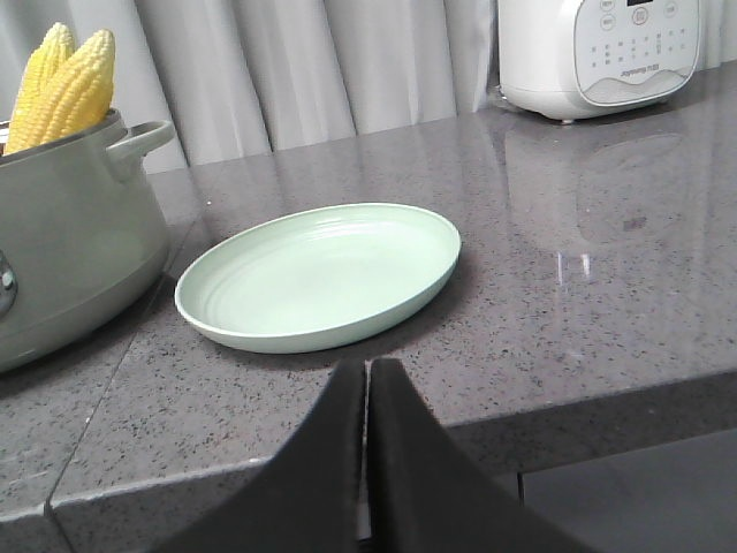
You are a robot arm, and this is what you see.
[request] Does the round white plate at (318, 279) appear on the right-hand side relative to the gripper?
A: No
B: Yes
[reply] A: No
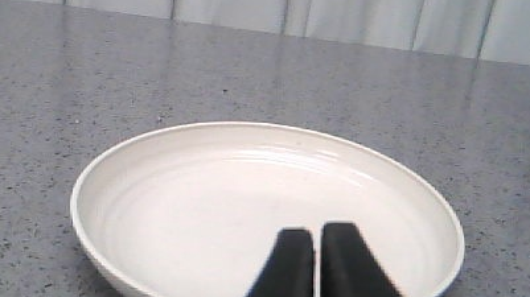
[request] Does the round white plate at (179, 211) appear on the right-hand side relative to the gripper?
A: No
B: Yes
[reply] A: No
